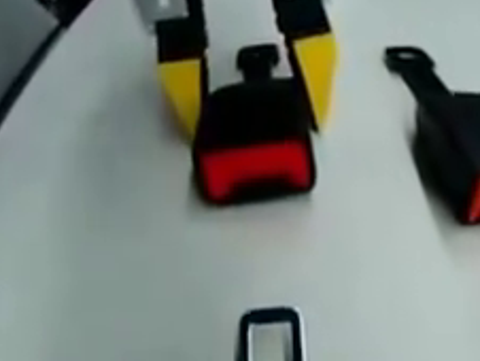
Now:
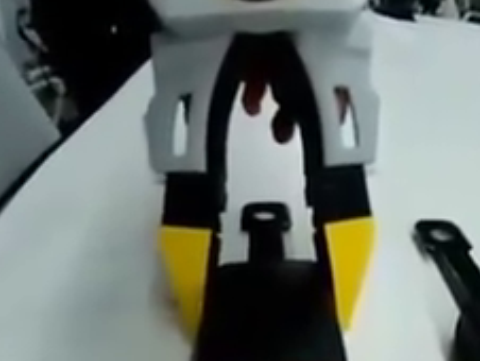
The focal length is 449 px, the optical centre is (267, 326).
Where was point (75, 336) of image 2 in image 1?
[95, 164]
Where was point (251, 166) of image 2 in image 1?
[239, 21]
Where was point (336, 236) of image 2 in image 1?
[304, 51]
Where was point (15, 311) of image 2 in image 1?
[42, 159]
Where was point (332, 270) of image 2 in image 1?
[305, 80]
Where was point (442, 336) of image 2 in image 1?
[406, 130]
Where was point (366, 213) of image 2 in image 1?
[326, 30]
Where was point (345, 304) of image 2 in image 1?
[319, 107]
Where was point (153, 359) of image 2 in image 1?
[161, 166]
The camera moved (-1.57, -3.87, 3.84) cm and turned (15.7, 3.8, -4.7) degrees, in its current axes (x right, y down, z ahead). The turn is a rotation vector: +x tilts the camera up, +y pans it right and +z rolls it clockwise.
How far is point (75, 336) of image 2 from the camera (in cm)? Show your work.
Match in image 1: (95, 164)
Lens distortion: too large to triangulate
Estimated depth ~ 19.2 cm
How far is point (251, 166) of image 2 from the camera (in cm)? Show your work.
Match in image 1: (239, 21)
Lens distortion: too large to triangulate
Estimated depth ~ 30.5 cm
